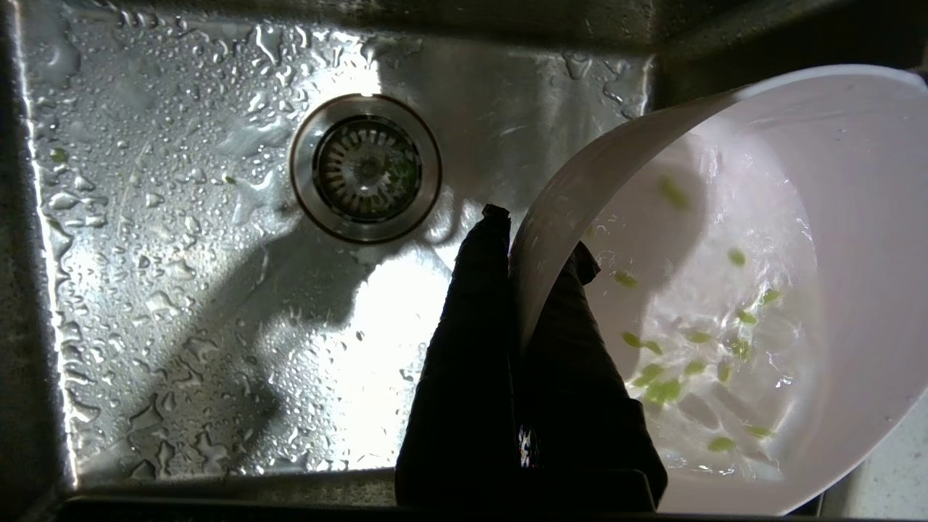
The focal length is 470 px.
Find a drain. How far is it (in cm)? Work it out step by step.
Location: (365, 171)
Opposite edges: (291, 168), (439, 168)
Apparent span = 439 - 291 = 148 px
Physical span ≈ 12.2 cm
Distance from the camera = focal length * physical span / apparent span = 470 * 12.2 / 148 = 38.7 cm
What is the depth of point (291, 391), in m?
0.416
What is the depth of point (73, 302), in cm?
36.8
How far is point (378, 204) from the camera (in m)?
0.404
